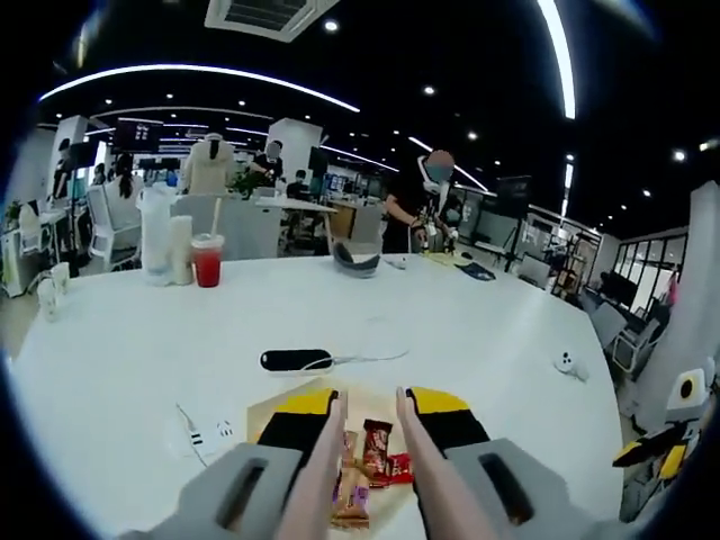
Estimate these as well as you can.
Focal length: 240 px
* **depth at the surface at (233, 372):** 30 centimeters
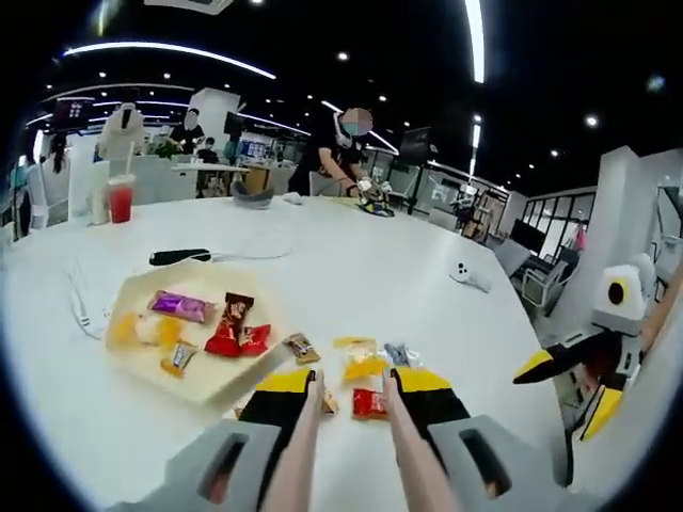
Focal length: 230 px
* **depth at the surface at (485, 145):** 388 centimeters
